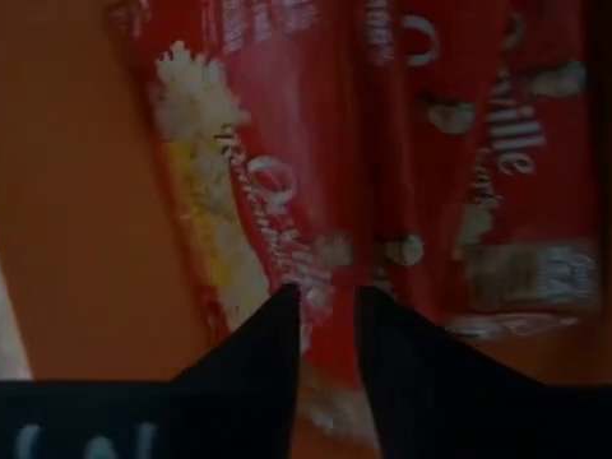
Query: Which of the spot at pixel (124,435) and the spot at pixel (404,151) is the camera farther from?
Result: spot at pixel (404,151)
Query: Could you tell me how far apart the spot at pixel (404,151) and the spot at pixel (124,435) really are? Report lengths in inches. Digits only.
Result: 4.3
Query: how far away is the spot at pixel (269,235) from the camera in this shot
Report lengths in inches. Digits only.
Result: 5.8
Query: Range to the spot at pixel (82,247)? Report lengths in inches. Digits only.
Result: 5.4
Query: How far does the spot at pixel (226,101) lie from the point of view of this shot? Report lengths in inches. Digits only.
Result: 5.4
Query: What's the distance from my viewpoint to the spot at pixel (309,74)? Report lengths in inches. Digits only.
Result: 4.6
